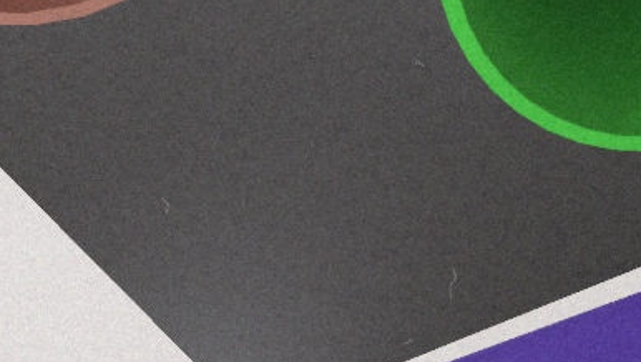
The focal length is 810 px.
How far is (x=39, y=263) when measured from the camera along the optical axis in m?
0.335

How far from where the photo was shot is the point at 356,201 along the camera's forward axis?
296mm

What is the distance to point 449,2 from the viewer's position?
13.7cm

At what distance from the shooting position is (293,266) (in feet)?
1.037

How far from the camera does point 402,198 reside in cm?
29.2

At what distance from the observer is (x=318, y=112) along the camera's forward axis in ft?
0.920
